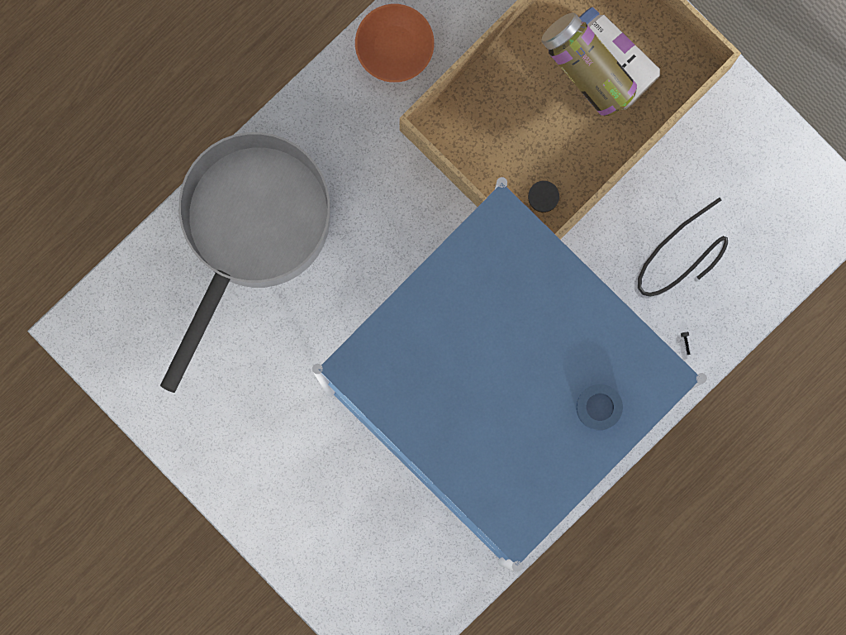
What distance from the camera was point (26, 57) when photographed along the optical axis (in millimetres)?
4970

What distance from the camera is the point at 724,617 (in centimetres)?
490.7

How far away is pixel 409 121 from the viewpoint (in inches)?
154.00

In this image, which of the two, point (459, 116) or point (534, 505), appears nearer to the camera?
point (534, 505)

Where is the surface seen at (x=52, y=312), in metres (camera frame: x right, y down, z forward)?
(-0.502, -0.007, 4.012)

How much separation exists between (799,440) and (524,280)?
1.578 m

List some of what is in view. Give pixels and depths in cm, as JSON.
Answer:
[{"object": "bowl", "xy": [394, 43], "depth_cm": 403.6}]

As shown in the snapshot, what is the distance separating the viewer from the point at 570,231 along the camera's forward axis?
13.197ft

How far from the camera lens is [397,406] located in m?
3.443

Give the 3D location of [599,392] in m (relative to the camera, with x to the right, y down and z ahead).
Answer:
(0.204, 0.086, 3.426)

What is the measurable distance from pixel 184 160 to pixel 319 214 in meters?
0.982

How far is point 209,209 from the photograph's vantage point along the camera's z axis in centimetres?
401.9

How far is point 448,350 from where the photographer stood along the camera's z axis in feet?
11.313

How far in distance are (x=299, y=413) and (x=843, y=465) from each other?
4.170 feet

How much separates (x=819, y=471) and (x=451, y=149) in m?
1.193

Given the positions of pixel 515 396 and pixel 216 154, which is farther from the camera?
pixel 216 154

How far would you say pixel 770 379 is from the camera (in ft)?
16.193

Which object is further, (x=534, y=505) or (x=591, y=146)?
(x=591, y=146)
